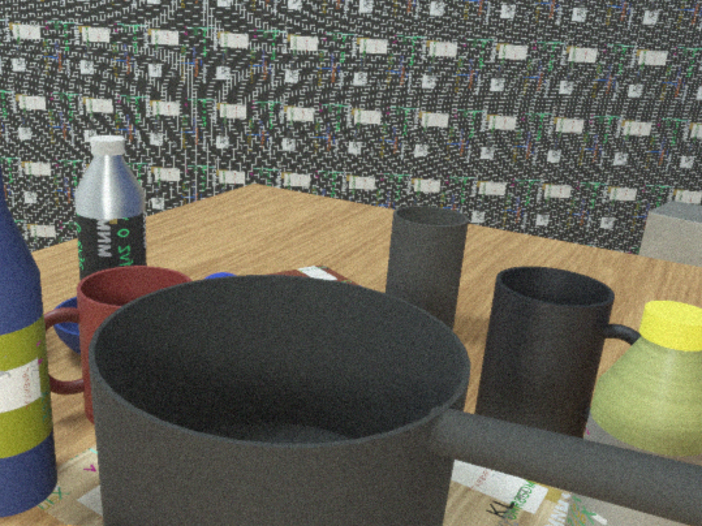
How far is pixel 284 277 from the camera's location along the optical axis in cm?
46.8

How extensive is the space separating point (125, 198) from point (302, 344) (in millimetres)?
246

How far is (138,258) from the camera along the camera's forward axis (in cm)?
64.8

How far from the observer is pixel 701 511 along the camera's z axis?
25.7 cm

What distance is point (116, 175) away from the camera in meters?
0.618

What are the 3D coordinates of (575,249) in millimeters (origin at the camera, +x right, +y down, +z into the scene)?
(294, -18, 972)

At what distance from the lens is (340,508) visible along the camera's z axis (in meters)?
0.301

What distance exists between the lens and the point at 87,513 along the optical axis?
1.302 feet

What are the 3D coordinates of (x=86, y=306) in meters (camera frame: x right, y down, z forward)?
(-0.176, 0.029, 0.452)

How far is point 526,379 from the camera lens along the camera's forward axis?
0.485 meters

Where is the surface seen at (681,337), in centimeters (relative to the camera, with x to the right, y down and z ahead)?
(15.2, 3.5, 34.5)

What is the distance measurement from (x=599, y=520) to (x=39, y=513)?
0.309m

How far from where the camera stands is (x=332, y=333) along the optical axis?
18.72 inches

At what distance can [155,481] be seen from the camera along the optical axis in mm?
302
